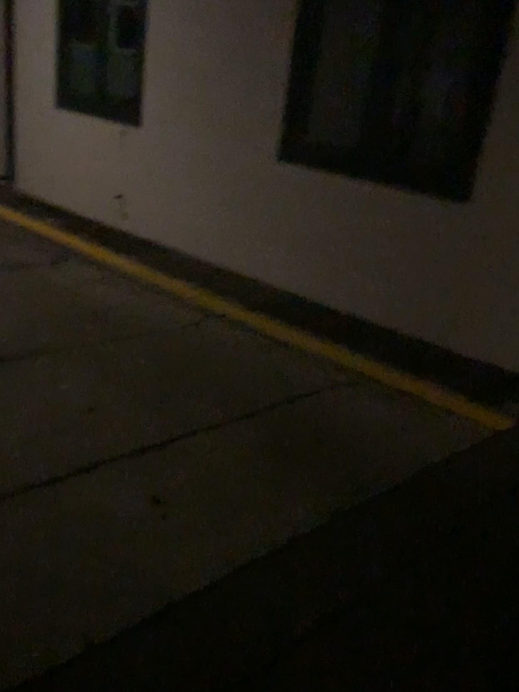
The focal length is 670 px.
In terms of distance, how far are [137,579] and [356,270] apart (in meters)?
2.97

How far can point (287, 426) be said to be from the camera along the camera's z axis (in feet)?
9.71

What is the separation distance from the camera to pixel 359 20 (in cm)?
415

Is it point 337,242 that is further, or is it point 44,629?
point 337,242

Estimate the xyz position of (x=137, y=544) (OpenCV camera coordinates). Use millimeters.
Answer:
(-374, 611, 2050)

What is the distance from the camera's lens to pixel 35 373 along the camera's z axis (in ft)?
10.7

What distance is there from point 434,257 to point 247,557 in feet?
8.40

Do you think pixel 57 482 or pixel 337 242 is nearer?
pixel 57 482

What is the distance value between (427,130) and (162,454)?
2482 mm

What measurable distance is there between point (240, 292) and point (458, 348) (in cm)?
163

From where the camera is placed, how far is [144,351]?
145 inches

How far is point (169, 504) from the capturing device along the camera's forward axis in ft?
7.49

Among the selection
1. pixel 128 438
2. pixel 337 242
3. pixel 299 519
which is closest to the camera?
pixel 299 519

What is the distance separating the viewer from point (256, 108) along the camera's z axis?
15.6 feet

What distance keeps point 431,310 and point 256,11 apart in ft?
7.99

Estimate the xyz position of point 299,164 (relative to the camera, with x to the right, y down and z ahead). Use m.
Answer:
(0.28, -1.27, 4.67)

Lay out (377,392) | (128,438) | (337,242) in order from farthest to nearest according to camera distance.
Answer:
(337,242) > (377,392) > (128,438)

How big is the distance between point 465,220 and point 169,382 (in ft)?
6.38

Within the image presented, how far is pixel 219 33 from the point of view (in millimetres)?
4845

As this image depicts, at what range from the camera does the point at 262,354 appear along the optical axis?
12.5 feet

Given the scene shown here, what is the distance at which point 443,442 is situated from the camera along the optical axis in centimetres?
297

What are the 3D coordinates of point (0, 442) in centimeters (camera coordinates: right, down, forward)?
(-101, 37, 259)
